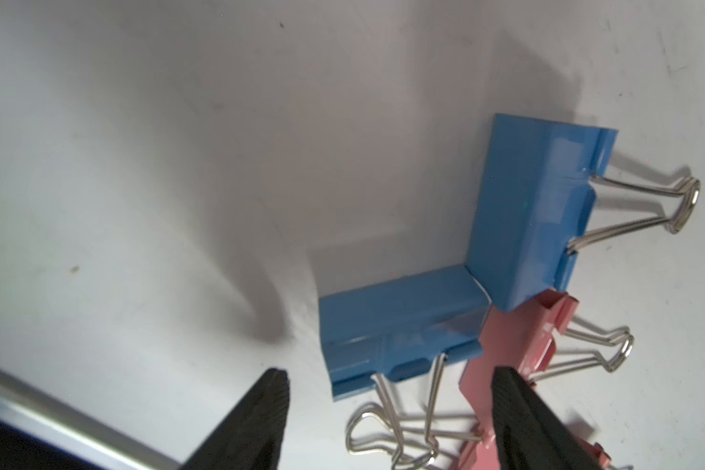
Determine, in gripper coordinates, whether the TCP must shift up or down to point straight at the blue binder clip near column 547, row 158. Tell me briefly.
It's up.
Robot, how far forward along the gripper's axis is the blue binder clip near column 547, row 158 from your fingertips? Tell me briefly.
About 1.5cm along the axis.
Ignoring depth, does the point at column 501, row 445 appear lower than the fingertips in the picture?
Yes.
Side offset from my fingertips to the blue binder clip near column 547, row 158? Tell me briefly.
Around 4.0cm to the right.
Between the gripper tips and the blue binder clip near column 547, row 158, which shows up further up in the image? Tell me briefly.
In the image, the blue binder clip near column 547, row 158 appears further up.
